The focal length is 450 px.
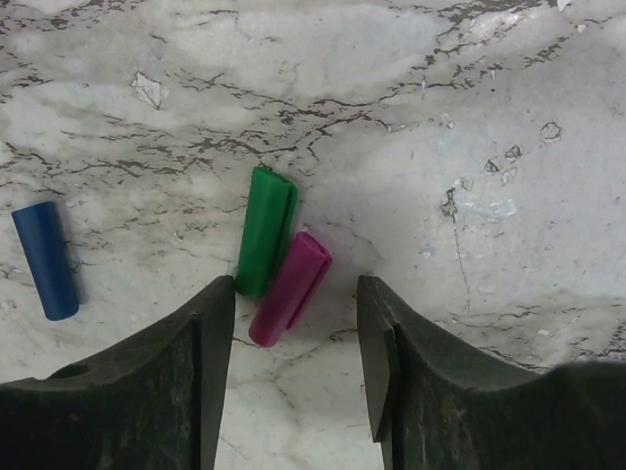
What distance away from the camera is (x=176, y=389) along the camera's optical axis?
8.4 cm

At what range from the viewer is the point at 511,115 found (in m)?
0.13

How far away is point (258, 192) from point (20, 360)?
0.12m

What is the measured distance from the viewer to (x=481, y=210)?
0.458ft

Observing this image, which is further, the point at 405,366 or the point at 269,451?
the point at 269,451

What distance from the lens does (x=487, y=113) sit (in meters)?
0.13

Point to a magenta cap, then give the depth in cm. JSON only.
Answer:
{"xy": [289, 287], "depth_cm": 14.1}

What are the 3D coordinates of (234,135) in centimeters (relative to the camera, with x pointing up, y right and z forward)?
(3.1, -2.4, 13.7)

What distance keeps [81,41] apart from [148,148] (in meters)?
0.04

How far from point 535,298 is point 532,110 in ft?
0.20

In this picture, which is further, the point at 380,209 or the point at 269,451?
the point at 269,451

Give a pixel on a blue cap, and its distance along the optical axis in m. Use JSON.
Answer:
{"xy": [46, 260], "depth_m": 0.147}

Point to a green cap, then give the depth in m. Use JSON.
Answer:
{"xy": [266, 229], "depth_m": 0.137}

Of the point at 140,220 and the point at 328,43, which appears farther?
the point at 140,220

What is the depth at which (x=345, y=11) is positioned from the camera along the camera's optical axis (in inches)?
4.84

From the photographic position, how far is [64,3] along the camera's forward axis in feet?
0.42

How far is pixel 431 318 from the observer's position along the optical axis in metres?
0.15

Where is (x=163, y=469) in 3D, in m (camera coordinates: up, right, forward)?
(-0.040, -0.026, 0.077)

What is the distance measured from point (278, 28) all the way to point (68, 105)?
7.0 cm

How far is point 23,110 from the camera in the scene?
0.458 ft
